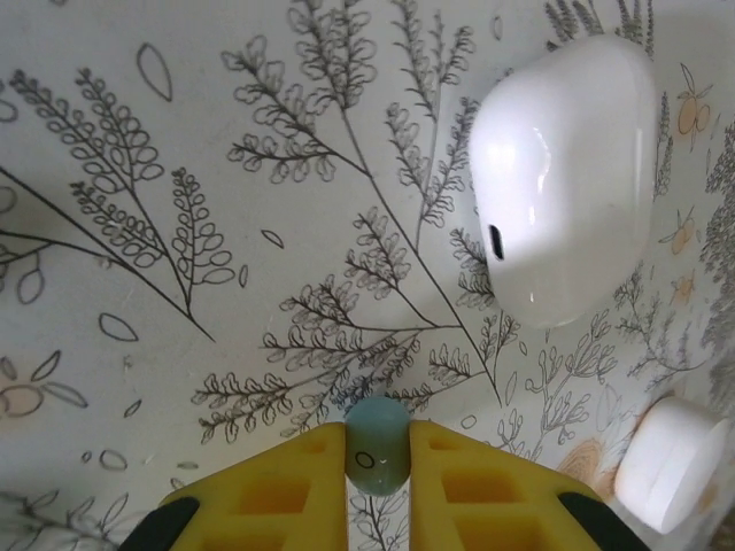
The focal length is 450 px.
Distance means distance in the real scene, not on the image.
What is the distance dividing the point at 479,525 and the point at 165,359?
5.3cm

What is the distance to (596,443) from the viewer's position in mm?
184

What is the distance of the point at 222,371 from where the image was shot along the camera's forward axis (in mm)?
79

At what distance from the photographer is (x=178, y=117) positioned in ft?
0.205

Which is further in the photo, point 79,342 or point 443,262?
point 443,262

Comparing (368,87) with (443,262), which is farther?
(443,262)

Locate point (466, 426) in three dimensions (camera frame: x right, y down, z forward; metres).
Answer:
(0.027, 0.043, 0.127)

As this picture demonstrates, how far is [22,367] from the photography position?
0.062m

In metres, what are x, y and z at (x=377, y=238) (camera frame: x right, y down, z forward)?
(0.001, -0.007, 0.088)

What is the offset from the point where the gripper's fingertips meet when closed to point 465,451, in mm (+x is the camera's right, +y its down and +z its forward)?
(15, -6, -17)

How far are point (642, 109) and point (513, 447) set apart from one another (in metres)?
0.107

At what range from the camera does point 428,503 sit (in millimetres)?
62

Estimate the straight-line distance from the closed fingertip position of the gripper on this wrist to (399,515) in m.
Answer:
0.043

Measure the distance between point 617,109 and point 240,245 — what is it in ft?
0.238

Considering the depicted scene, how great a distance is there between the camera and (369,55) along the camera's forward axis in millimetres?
75

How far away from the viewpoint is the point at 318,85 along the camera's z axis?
0.236 feet

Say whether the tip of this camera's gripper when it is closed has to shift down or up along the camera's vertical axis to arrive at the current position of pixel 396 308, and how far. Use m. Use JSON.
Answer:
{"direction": "up", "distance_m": 0.028}

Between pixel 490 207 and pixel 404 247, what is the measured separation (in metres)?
0.019

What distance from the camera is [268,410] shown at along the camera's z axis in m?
0.087

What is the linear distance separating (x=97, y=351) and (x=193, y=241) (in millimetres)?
22

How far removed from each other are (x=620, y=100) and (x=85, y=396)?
0.342 feet

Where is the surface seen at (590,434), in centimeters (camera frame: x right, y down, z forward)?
(8.8, 6.4, 17.8)

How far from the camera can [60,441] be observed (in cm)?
6.7

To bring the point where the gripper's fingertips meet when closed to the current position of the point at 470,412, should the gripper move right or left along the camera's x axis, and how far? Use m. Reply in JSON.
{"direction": "right", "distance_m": 0.027}
